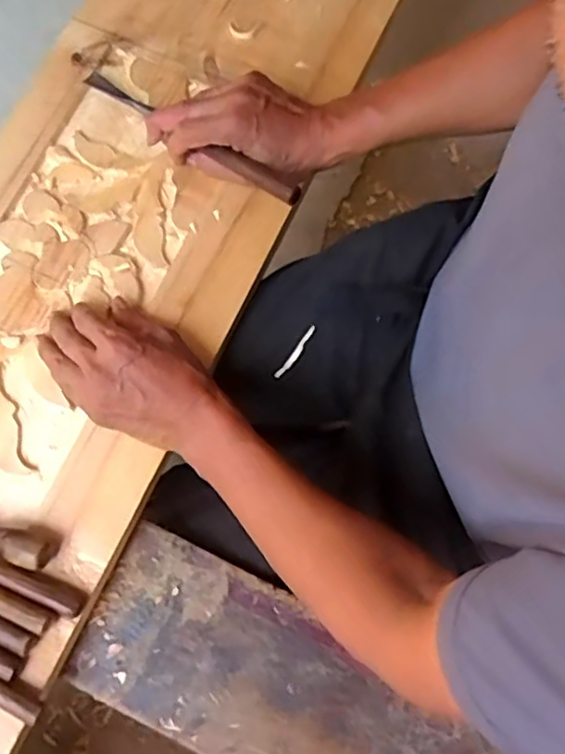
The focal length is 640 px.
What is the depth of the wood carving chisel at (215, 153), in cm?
60.4
